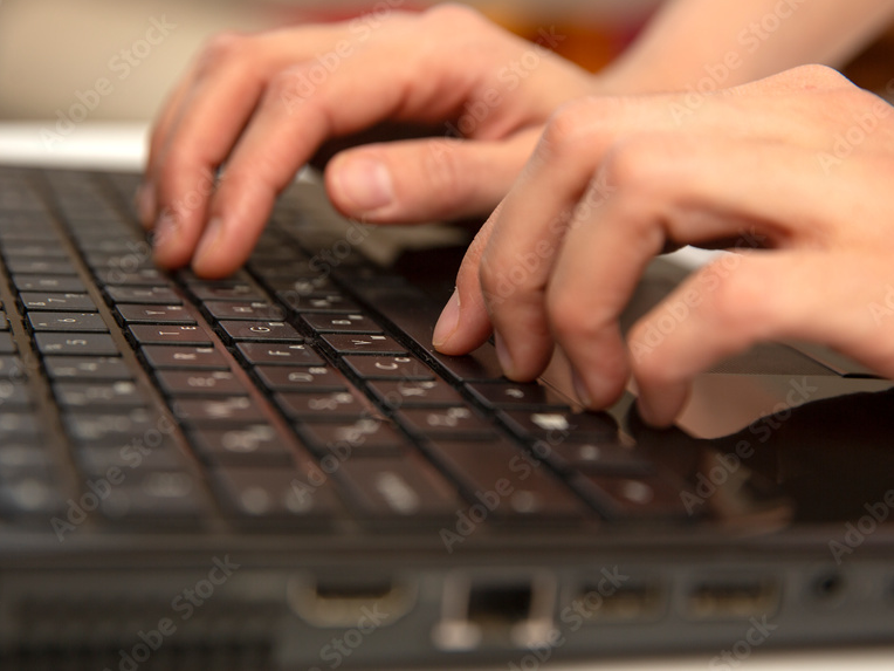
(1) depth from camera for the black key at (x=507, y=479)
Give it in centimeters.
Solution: 23 centimetres
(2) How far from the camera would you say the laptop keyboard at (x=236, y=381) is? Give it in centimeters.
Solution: 26 centimetres
